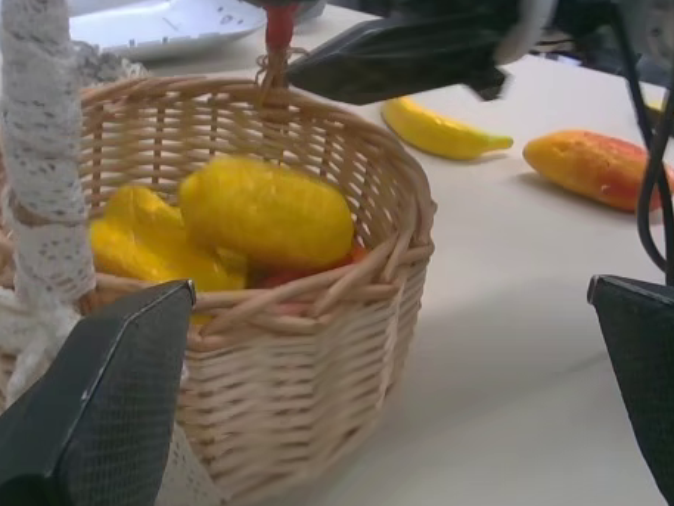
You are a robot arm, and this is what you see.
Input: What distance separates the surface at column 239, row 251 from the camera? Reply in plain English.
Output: The camera sees the surface at column 239, row 251 at a depth of 253 mm.
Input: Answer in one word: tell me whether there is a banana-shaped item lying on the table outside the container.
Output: Yes
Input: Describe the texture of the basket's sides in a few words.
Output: Woven wicker strands
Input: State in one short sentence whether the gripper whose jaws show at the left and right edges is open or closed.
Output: The gripper is open.
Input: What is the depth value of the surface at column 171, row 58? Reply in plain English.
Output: The distance between the lens and the surface at column 171, row 58 is 642 mm.
